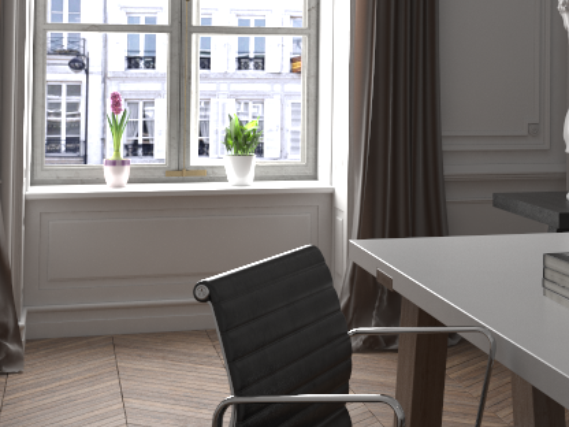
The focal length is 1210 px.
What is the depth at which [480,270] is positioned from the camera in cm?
330

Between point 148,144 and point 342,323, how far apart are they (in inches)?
268

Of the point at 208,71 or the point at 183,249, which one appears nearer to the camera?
the point at 183,249

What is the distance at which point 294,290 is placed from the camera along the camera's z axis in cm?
243

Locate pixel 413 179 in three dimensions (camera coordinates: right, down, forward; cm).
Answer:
(61, -15, 577)

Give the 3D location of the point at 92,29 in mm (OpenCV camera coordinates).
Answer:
(-971, -935, 6247)

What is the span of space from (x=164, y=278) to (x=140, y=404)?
4.34 feet

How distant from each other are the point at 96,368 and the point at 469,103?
2129 millimetres

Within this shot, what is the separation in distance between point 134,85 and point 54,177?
297 centimetres

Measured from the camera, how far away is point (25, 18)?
555cm

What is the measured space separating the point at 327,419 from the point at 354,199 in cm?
331

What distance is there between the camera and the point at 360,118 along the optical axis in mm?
5753

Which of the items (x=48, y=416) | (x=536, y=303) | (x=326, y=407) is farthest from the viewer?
(x=48, y=416)

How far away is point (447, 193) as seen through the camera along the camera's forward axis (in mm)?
5992

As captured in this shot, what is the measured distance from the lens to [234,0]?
9.20m

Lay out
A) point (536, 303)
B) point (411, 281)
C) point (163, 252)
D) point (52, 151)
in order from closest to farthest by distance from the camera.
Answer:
point (536, 303) < point (411, 281) < point (163, 252) < point (52, 151)

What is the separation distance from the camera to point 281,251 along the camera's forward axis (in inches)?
245

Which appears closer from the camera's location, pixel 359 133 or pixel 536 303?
pixel 536 303

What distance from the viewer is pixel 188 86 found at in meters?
6.36

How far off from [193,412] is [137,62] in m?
4.83

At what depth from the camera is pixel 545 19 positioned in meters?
5.97

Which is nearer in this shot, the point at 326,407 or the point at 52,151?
the point at 326,407

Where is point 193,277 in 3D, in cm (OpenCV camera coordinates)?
(-44, 30, 618)
